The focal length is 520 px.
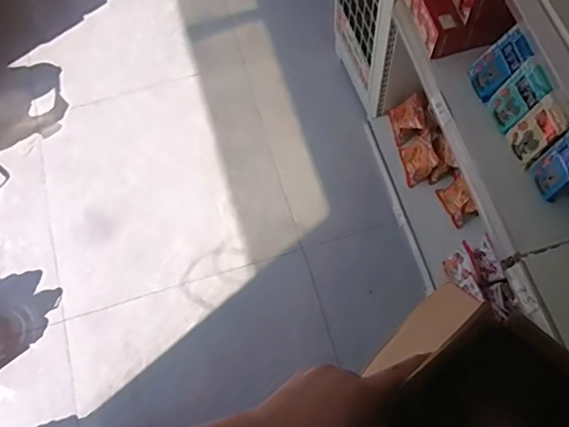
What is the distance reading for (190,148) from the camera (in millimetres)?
1898

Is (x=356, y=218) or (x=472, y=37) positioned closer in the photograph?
(x=472, y=37)

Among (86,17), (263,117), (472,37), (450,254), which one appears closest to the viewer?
(472,37)

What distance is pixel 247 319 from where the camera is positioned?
5.510 feet

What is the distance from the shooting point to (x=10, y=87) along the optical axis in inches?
78.96

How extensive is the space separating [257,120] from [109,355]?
945 mm

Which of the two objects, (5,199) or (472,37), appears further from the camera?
(5,199)

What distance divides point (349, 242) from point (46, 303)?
3.294 feet

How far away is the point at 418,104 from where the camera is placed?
1.68 m

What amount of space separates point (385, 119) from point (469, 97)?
577mm

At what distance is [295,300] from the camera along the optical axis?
1699 mm

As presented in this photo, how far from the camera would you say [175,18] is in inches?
83.34

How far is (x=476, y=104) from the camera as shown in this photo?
3.892ft

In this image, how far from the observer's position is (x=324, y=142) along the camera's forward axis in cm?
183.6

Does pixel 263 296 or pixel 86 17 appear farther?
pixel 86 17

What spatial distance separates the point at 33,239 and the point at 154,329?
1.945 ft

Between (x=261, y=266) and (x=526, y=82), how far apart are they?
998mm

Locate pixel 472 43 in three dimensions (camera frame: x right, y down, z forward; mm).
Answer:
(427, -381, 1168)

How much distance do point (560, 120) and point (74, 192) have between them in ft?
5.04

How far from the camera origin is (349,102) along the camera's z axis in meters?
1.89

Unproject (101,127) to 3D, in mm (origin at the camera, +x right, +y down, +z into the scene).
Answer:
(-659, -307, 1938)

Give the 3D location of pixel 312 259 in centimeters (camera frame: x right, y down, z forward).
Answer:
(9.7, 15.7, 173.2)

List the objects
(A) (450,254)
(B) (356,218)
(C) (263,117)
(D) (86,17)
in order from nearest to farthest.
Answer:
(A) (450,254), (B) (356,218), (C) (263,117), (D) (86,17)
